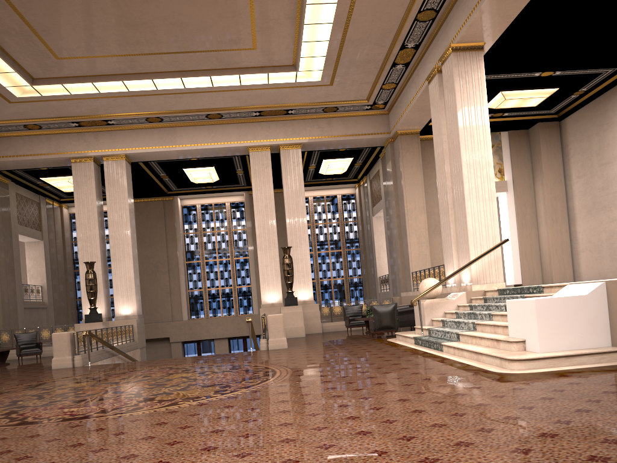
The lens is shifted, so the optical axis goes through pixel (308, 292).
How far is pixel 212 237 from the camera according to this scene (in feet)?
81.5

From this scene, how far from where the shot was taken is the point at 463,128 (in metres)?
11.6

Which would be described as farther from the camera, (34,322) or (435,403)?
(34,322)

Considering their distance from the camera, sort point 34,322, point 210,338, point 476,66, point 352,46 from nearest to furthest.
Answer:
point 476,66 < point 352,46 < point 34,322 < point 210,338

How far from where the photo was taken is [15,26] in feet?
37.4

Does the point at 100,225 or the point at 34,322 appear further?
the point at 34,322

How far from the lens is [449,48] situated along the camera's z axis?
11627mm

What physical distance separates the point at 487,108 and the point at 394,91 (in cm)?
523

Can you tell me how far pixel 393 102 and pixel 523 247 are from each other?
21.7 ft

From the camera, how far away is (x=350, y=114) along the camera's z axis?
17.8m

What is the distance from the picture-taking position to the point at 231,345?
79.9 ft

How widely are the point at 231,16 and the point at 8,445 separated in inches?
407

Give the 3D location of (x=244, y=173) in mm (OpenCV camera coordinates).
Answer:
(-2619, -4860, 21667)

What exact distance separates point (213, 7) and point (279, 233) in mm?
13524

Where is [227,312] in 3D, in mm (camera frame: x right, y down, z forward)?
(-3784, 939, 24789)

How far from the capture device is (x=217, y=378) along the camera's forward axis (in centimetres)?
795

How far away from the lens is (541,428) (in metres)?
3.65

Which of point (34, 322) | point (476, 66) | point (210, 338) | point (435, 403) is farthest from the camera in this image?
point (210, 338)

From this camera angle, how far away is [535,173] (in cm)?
1812

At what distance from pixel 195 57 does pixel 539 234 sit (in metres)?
12.4

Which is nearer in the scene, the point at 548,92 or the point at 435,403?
the point at 435,403

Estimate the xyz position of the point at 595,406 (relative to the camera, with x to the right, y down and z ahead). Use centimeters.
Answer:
(226, 89, 418)

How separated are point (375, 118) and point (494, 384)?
14128 millimetres
